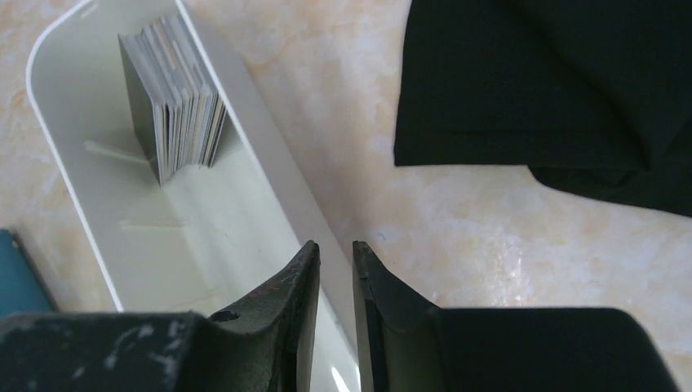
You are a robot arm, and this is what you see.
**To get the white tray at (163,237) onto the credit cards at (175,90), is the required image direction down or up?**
up

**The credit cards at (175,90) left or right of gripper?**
left

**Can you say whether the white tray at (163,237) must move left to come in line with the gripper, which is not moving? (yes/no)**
no

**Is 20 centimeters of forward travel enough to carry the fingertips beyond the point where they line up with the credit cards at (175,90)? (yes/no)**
yes

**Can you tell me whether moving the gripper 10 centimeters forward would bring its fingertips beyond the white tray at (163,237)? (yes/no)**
yes

